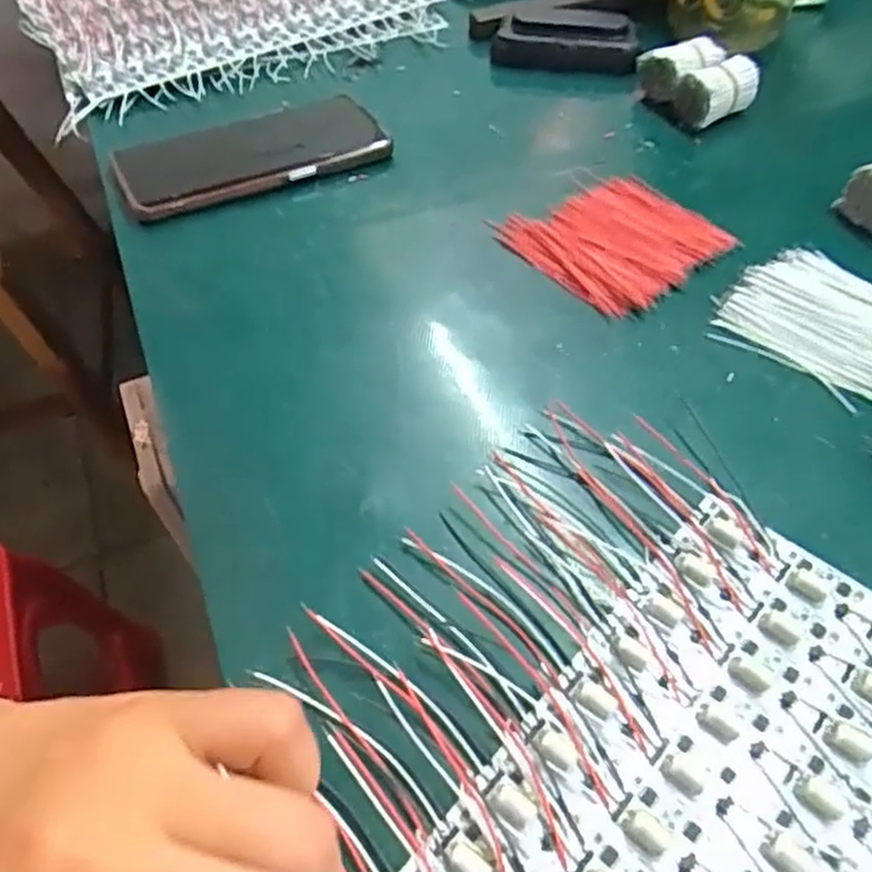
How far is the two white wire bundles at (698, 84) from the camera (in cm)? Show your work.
Edge pixels: (639, 82), (759, 82)
Actual span across the view ≈ 8.1 cm
Span in pixels = 759 − 639 = 120 px
Focal length ≈ 750 px
Depth = focal length × actual span / span in pixels = 750 × 8.1 / 120 = 50.6 cm
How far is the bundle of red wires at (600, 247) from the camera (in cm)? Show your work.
Edge pixels: (493, 227), (736, 245)
Actual span across the view ≈ 13.6 cm
Span in pixels = √((736 − 493)² + (245 − 227)²) = 244 px
Depth = focal length × actual span / span in pixels = 750 × 13.6 / 244 = 41.8 cm
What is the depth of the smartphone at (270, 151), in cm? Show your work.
Edge pixels: (120, 190), (379, 124)
Actual span across the view ≈ 16.7 cm
Span in pixels = √((379 − 120)² + (190 − 124)²) = 267 px
Depth = focal length × actual span / span in pixels = 750 × 16.7 / 267 = 46.9 cm
